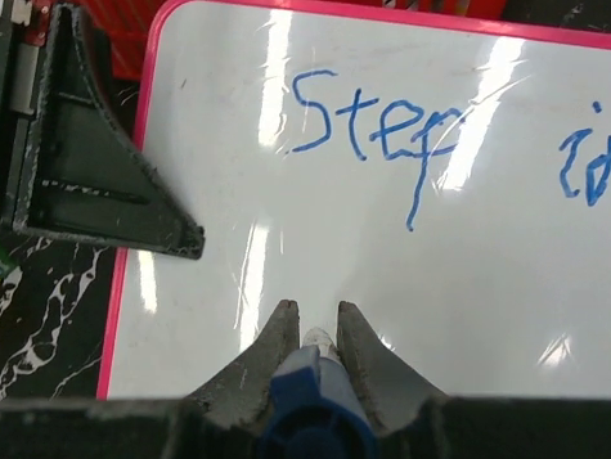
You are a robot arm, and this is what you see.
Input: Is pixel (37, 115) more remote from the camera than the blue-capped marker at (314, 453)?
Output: yes
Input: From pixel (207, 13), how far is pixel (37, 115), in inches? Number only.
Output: 3.6
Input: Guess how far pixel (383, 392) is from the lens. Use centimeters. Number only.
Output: 8.2
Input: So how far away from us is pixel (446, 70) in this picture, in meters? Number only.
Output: 0.221
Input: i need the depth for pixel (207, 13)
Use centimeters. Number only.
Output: 24.9
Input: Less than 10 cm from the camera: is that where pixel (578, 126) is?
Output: no
